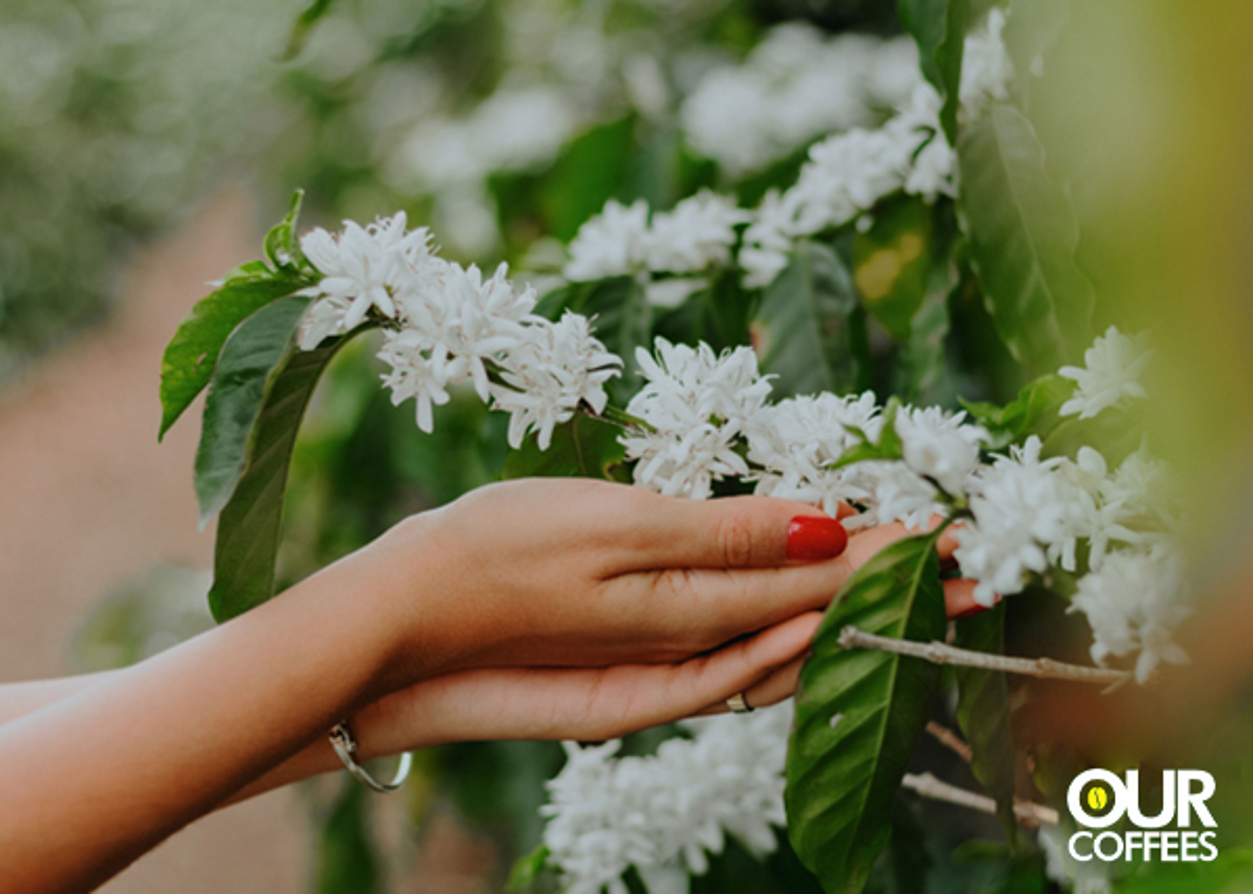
width of the white flower cluster @ (452, 331): 5.1 cm
the white flower cluster @ (452, 331) longest dimension: 9.8 cm
the thin twig @ (980, 659)_width: 0.4 cm
direct distance the green leaf @ (264, 479)–the thin twig @ (980, 659): 21.3 cm
